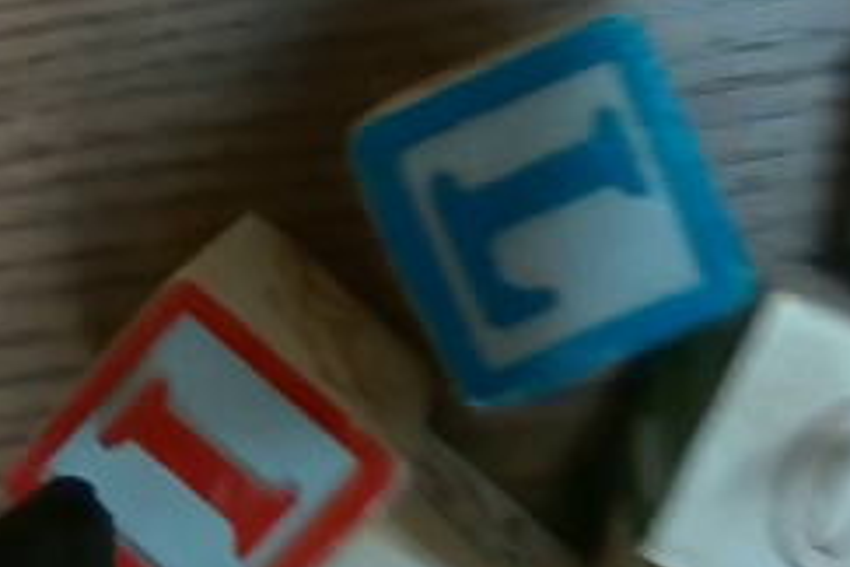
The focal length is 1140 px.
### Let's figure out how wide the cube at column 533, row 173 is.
roughly 3.0 cm

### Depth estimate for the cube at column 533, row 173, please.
roughly 10.4 cm

